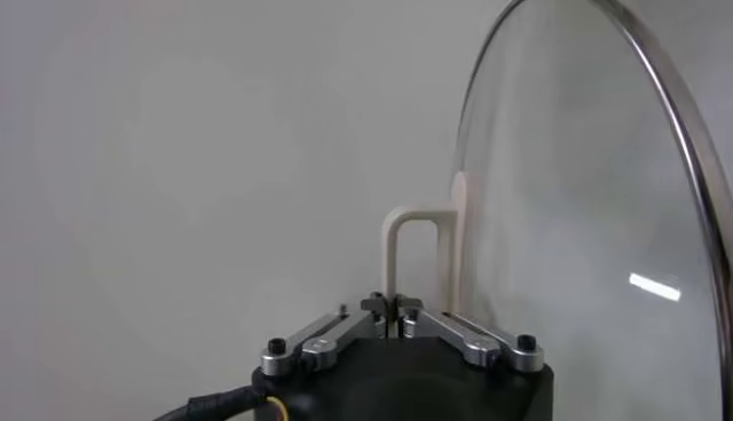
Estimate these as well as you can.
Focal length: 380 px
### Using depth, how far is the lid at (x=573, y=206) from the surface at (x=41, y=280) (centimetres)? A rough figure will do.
88 cm

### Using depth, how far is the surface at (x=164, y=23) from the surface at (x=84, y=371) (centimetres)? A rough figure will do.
68 cm

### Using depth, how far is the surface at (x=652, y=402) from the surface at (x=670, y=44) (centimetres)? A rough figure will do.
21 cm

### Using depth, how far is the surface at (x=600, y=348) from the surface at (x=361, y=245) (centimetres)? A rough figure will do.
43 cm

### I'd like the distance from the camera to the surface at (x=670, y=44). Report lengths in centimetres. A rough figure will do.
22 cm

